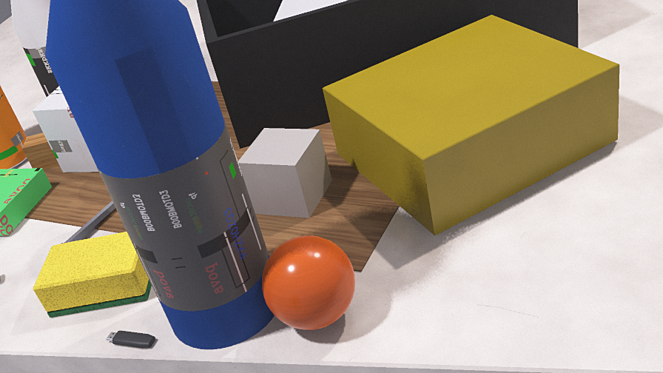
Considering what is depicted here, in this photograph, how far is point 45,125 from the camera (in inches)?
29.86

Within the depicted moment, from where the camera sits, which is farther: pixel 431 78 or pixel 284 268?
pixel 431 78

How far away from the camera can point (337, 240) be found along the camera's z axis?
0.604 meters

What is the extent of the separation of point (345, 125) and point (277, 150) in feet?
0.228

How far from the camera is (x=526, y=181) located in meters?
0.605

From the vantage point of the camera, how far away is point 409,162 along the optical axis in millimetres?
564

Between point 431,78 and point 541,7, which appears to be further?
point 541,7

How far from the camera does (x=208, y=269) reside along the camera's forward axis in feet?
1.608

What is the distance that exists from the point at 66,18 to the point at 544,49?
413mm

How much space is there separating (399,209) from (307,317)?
16.4 cm

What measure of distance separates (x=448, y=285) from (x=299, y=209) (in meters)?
0.160

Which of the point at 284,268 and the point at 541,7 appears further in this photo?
the point at 541,7

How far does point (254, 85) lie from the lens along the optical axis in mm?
726

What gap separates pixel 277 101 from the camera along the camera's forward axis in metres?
0.740

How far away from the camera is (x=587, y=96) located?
0.594m

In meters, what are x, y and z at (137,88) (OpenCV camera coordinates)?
(-0.110, -0.056, 0.413)

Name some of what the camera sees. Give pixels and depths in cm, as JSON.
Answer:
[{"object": "ball", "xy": [308, 283], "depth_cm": 48.7}, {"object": "block", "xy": [39, 152], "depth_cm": 79.8}, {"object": "plug", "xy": [131, 339], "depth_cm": 55.0}, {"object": "box", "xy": [473, 118], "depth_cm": 57.3}]

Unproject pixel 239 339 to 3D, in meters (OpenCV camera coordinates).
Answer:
(-0.067, 0.111, 0.530)
